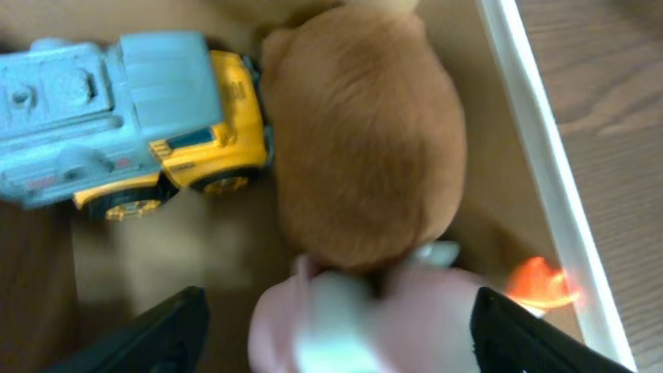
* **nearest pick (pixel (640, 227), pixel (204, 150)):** pixel (204, 150)
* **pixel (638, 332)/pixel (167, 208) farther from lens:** pixel (638, 332)
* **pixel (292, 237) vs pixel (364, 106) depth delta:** 2.6 cm
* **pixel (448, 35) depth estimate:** 14.3 cm
